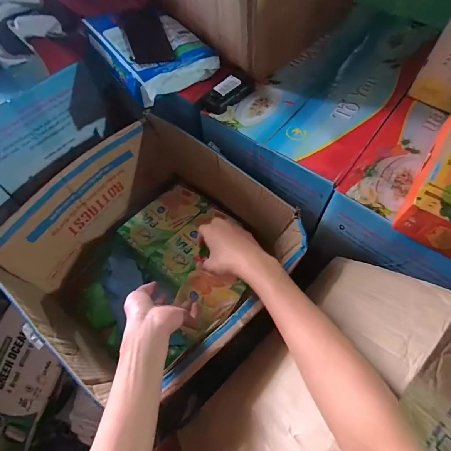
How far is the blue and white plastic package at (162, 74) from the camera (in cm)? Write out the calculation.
Edge pixels: (84, 19), (152, 104)
Actual span: about 21.5 cm
Apparent span = sqrt((152 - 84)^2 + (104 - 19)^2) = 109 px
Focal length: about 300 px
Depth = focal length * actual span / apparent span = 300 * 21.5 / 109 = 59.2 cm
